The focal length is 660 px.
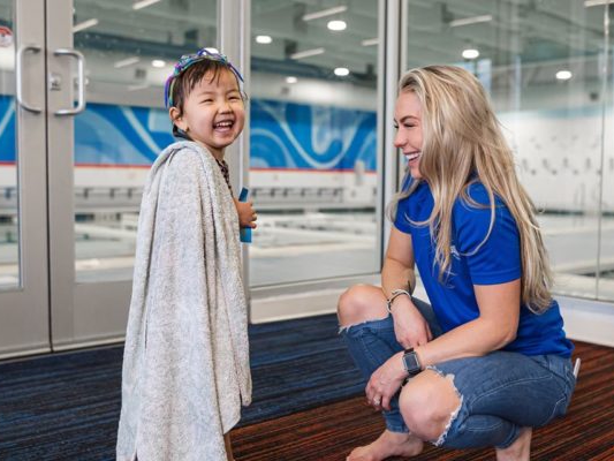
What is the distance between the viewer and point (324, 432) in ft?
6.15

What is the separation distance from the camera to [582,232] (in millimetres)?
3637

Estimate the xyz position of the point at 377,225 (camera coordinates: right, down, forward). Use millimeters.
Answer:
(454, -33, 4250)

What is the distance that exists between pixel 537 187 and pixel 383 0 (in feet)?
4.88

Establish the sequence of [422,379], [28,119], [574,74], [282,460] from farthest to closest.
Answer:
[574,74], [28,119], [282,460], [422,379]

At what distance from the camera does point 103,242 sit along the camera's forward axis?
122 inches

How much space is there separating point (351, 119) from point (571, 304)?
174 centimetres

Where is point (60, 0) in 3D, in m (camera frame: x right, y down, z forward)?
(-1.02, -0.95, 2.74)

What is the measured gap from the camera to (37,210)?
2.73m

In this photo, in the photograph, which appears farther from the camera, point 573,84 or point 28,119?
point 573,84

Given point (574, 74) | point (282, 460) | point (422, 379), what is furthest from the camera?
point (574, 74)

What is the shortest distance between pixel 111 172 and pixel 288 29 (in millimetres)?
1357

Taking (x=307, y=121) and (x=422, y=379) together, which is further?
(x=307, y=121)

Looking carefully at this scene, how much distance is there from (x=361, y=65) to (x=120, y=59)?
1637 mm

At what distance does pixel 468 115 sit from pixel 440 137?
72mm

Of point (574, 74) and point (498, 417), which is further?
point (574, 74)

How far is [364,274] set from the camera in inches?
163

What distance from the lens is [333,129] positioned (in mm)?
4120

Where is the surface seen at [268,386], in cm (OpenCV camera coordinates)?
(-13, 55, 233)

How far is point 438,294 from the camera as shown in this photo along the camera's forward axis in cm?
144

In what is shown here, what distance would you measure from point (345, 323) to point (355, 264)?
2677 millimetres

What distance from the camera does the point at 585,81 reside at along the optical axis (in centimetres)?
377

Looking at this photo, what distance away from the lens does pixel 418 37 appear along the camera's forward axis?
4221 mm
